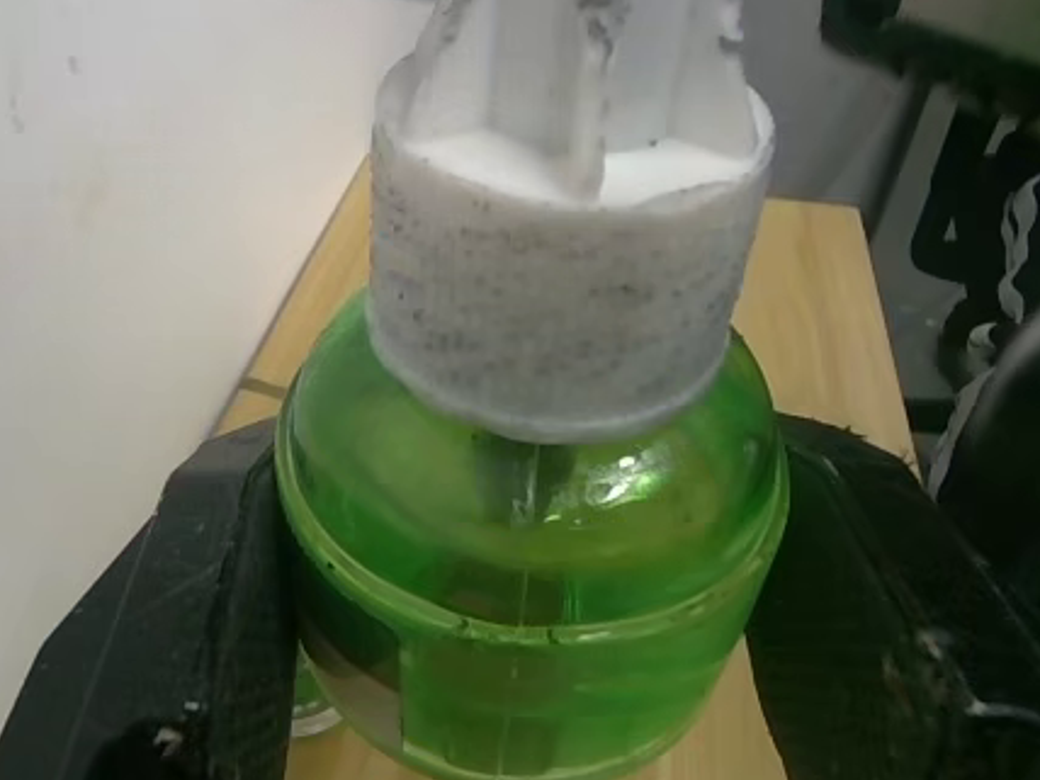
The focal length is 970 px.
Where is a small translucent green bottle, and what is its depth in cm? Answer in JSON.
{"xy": [526, 611], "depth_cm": 6.5}
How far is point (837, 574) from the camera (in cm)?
6.9
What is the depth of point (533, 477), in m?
0.063
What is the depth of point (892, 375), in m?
0.432
